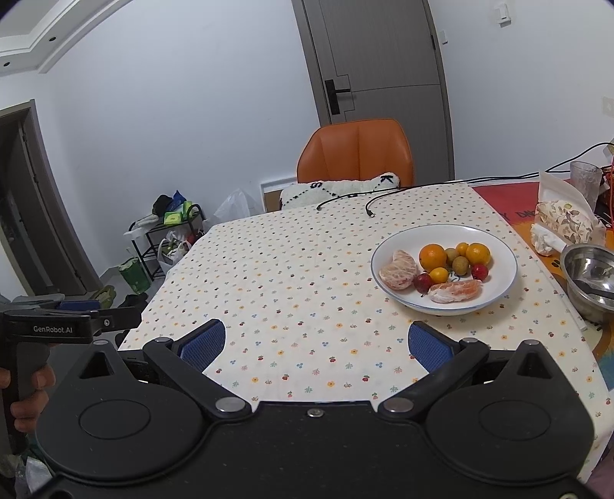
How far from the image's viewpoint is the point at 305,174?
112.1 centimetres

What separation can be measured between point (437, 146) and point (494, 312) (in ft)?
5.788

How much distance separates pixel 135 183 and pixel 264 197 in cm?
114.5

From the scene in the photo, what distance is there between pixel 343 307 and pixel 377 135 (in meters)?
0.844

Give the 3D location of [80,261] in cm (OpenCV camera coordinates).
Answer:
(-232.8, 7.4, 211.6)

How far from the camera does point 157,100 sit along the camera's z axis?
1643 mm

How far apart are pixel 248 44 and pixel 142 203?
1.499 metres

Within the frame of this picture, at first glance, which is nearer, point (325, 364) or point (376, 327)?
point (325, 364)

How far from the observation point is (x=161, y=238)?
6.841 ft

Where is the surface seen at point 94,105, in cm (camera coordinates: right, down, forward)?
(-186.0, -124.2, 160.6)

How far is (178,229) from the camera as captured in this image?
6.271 feet

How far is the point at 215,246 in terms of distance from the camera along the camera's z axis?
652mm

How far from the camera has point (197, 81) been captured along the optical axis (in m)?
1.591

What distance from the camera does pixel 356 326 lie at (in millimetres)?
344

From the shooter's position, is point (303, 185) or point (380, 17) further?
point (380, 17)

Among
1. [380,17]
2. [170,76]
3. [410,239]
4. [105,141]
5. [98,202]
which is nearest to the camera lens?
[410,239]

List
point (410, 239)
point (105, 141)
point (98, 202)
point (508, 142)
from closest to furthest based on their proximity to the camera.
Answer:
point (410, 239) → point (508, 142) → point (105, 141) → point (98, 202)

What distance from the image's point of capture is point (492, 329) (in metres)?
0.281

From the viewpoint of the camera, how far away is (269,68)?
1559 millimetres

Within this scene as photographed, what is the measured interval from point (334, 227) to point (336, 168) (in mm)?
598

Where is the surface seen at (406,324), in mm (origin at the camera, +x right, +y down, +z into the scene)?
(110, 86, 328)

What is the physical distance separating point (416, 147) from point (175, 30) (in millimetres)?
1922
